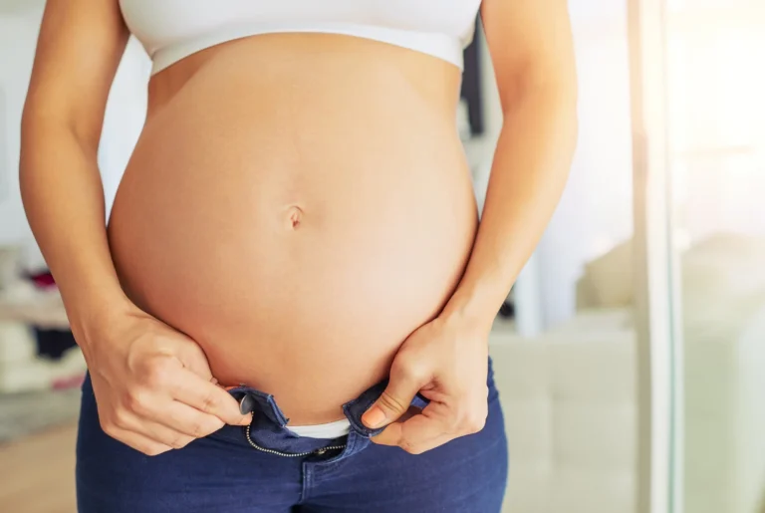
Find the distance between the white underwear and the camera.

92.4 centimetres

